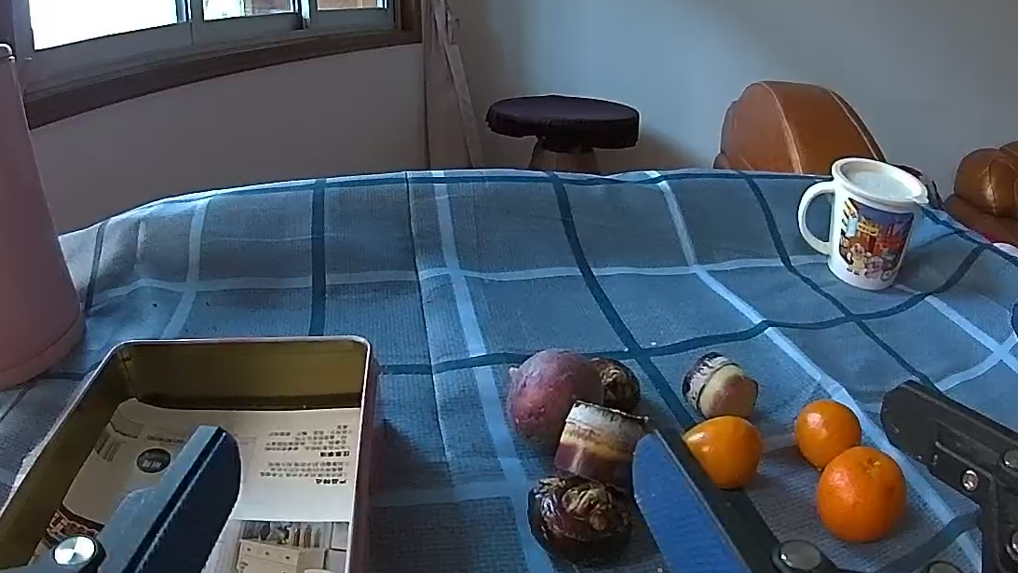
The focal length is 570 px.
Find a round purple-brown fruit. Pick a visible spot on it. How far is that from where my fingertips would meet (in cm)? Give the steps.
Where the fingertips would meet: at (431, 427), depth: about 13.1 cm
Round purple-brown fruit: at (549, 382), depth: about 25.4 cm
Ahead = object depth - fingertip depth = 25.4 - 13.1 = 12.3 cm
Right of the fingertips: about 5.3 cm
Down from the fingertips: about 1.3 cm
Total distance = sqrt(ahead^2 + right^2 + down^2) = sqrt(12.3^2 + 5.3^2 + 1.3^2) = 13.5 cm
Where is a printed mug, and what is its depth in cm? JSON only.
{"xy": [880, 201], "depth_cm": 36.7}
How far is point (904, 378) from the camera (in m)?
0.293
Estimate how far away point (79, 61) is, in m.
1.046
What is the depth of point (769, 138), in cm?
132.9
